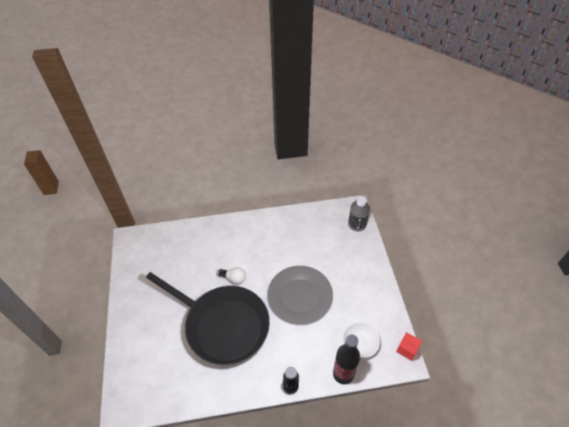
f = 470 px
How far into the scene is the bowl at (365,337), counting from the camera? Answer in a sentence.
The distance from the camera to the bowl at (365,337) is 1.34 m.
In the actual world, the bottle at (346,361) is how far from the surface at (244,341)? Answer in a sentence.
The surface at (244,341) lies at a distance from the bottle at (346,361) of about 0.33 m.
Range to the surface at (244,341)? Answer in a sentence.
From the viewpoint of this photo, the surface at (244,341) is 1.34 m away.
What's the range from the camera to the bottle at (346,361)? Answer in a sentence.
In camera coordinates, the bottle at (346,361) has a depth of 1.15 m.
In terms of depth, which comes first from the camera: the surface at (341,276) or the surface at (553,375)? Answer in a sentence.
Between the surface at (341,276) and the surface at (553,375), the one more in the foreground is the surface at (341,276).
Depth reading at the surface at (546,307)? Answer in a sentence.
In camera coordinates, the surface at (546,307) has a depth of 2.35 m.
Nearer to camera: the surface at (161,257), or the surface at (281,114)? Answer in a sentence.
In the depth comparison of the surface at (161,257) and the surface at (281,114), the closer one is the surface at (161,257).
